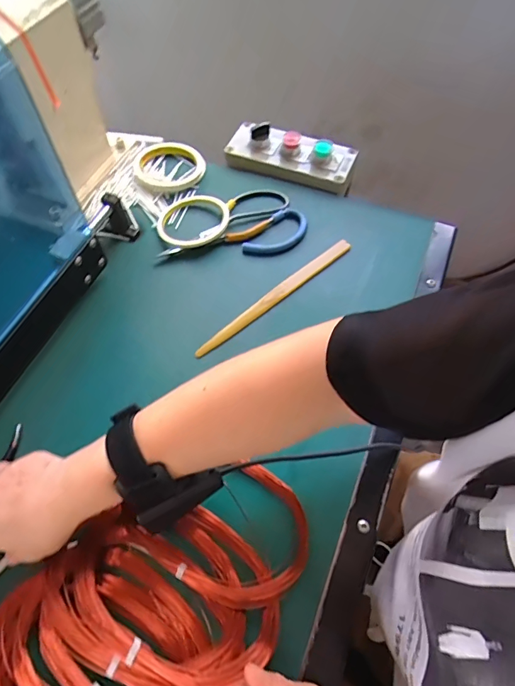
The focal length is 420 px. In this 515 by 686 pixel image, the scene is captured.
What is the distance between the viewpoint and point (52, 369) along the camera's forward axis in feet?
1.484

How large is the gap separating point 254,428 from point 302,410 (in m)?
0.033

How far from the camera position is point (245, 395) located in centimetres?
26.1

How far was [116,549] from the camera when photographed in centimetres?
34.5

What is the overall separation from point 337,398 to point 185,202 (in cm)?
38.3

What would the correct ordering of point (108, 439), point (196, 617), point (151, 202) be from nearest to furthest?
point (108, 439), point (196, 617), point (151, 202)

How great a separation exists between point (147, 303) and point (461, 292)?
0.365 meters

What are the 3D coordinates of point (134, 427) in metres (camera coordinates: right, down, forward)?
(-0.085, 0.058, 0.289)

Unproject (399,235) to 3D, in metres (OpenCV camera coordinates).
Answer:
(0.176, -0.133, 0.521)

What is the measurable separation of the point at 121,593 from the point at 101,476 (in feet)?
0.386

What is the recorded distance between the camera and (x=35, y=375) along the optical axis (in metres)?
0.443

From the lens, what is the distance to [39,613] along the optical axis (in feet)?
1.019

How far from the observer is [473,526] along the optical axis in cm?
23.7

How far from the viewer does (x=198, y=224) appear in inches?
21.10

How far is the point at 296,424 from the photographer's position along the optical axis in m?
0.275

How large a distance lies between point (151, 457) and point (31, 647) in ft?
0.561

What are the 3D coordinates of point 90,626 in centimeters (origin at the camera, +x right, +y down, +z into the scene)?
(-11.9, 20.3, 30.1)

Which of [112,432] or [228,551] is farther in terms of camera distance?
[228,551]

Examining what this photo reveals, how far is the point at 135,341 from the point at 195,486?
237 mm

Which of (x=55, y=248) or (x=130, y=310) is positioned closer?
(x=55, y=248)

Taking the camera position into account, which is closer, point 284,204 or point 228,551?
point 228,551

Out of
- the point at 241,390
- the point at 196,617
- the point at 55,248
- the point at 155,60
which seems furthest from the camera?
the point at 155,60

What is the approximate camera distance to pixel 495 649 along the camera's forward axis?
22.1cm
